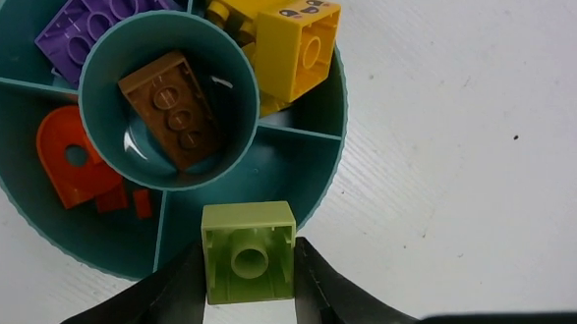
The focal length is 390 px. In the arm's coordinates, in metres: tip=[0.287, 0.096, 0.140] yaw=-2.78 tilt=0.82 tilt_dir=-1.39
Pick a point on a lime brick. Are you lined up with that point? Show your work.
Lime brick: at (247, 251)
Where the gripper would land if it went straight down: (250, 247)
Error right in the image ≈ -0.003 m
Error up in the image ≈ -0.001 m
Image right, in the arm's axes = (cos(yaw), sin(yaw)) = (cos(-2.78), sin(-2.78)) = (-0.935, -0.354)
Image up, in the arm's axes = (-sin(yaw), cos(yaw)) = (0.354, -0.935)
Move = error right * image right + error up * image up = -0.003 * (-0.935, -0.354) + (-0.001) * (0.354, -0.935) = (0.002, 0.002) m
New position = tip + move = (0.287, 0.096) + (0.002, 0.002) = (0.289, 0.098) m
Length of the move = sqrt(0.002^2 + 0.002^2) = 0.003 m
Lined up (within 0.02 m)? 0.003 < 0.02, so yes
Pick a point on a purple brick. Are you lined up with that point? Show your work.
Purple brick: at (105, 8)
Where the gripper would land if it went straight down: (250, 247)
Error right in the image ≈ -0.056 m
Error up in the image ≈ 0.098 m
Image right, in the arm's axes = (cos(yaw), sin(yaw)) = (cos(-2.78), sin(-2.78)) = (-0.935, -0.354)
Image up, in the arm's axes = (-sin(yaw), cos(yaw)) = (0.354, -0.935)
Move = error right * image right + error up * image up = -0.056 * (-0.935, -0.354) + 0.098 * (0.354, -0.935) = (0.087, -0.072) m
New position = tip + move = (0.287, 0.096) + (0.087, -0.072) = (0.374, 0.024) m
Length of the move = sqrt(0.087^2 + (-0.072)^2) = 0.113 m
Lined up (within 0.02 m)? 0.113 >= 0.02, so no
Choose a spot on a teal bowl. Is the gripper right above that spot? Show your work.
Teal bowl: at (38, 208)
Where the gripper would land if it went straight down: (250, 247)
Error right in the image ≈ -0.086 m
Error up in the image ≈ 0.013 m
Image right, in the arm's axes = (cos(yaw), sin(yaw)) = (cos(-2.78), sin(-2.78)) = (-0.935, -0.354)
Image up, in the arm's axes = (-sin(yaw), cos(yaw)) = (0.354, -0.935)
Move = error right * image right + error up * image up = -0.086 * (-0.935, -0.354) + 0.013 * (0.354, -0.935) = (0.085, 0.018) m
New position = tip + move = (0.287, 0.096) + (0.085, 0.018) = (0.372, 0.114) m
Length of the move = sqrt(0.085^2 + 0.018^2) = 0.087 m
Lined up (within 0.02 m)? 0.087 >= 0.02, so no
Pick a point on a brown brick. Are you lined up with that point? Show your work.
Brown brick: at (172, 106)
Where the gripper would land if it went straight down: (250, 247)
Error right in the image ≈ -0.030 m
Error up in the image ≈ 0.059 m
Image right, in the arm's axes = (cos(yaw), sin(yaw)) = (cos(-2.78), sin(-2.78)) = (-0.935, -0.354)
Image up, in the arm's axes = (-sin(yaw), cos(yaw)) = (0.354, -0.935)
Move = error right * image right + error up * image up = -0.030 * (-0.935, -0.354) + 0.059 * (0.354, -0.935) = (0.049, -0.045) m
New position = tip + move = (0.287, 0.096) + (0.049, -0.045) = (0.336, 0.051) m
Length of the move = sqrt(0.049^2 + (-0.045)^2) = 0.067 m
Lined up (within 0.02 m)? 0.067 >= 0.02, so no
